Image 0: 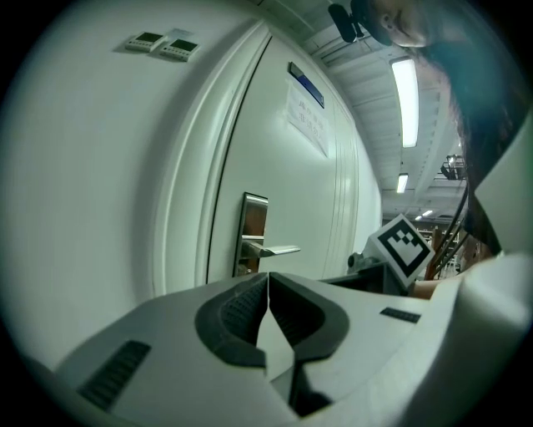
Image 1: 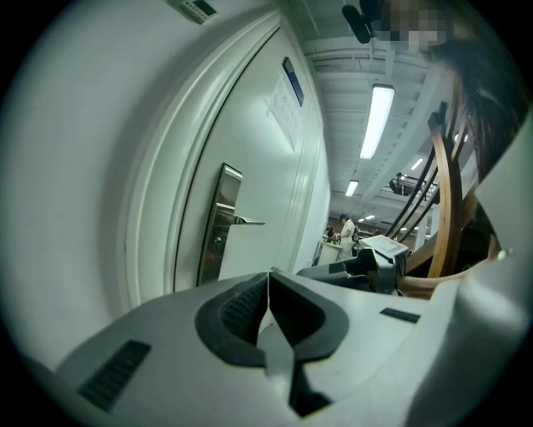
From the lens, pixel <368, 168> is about 221.4 cm away.
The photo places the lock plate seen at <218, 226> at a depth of 30.3 cm.
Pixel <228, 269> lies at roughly 38.5 cm from the camera.
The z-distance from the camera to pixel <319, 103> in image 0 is 51.2 cm.
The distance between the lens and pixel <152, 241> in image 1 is 17.7 cm.
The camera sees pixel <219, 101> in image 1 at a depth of 22.8 cm.
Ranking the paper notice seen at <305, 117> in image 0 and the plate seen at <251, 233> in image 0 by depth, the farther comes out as the paper notice.
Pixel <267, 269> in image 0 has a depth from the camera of 34.9 cm.
